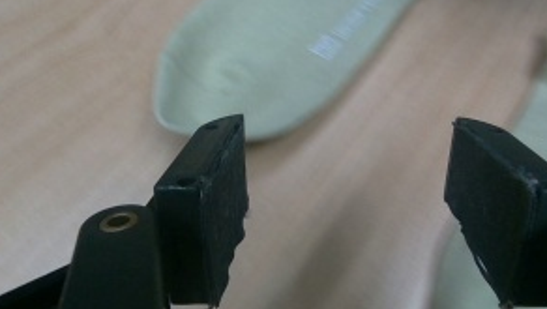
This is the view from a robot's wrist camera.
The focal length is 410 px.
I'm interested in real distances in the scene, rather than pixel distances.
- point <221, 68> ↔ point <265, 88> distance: 2.2 cm
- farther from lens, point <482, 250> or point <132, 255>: Point <482, 250>
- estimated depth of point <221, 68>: 18.4 cm
